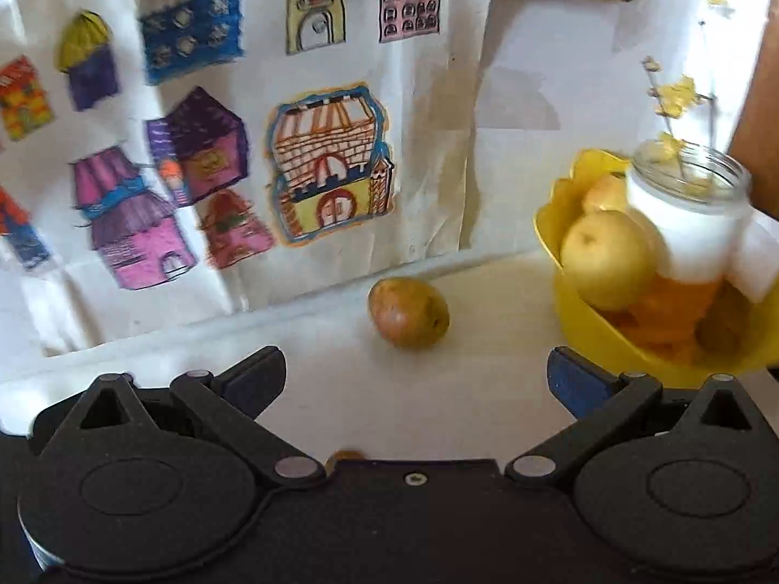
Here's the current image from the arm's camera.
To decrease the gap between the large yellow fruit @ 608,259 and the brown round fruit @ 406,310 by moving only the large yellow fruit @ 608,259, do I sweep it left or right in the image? left
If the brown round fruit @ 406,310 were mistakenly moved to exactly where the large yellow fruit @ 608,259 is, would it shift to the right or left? right
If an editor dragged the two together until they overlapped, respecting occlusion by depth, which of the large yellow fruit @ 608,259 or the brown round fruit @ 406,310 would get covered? the brown round fruit
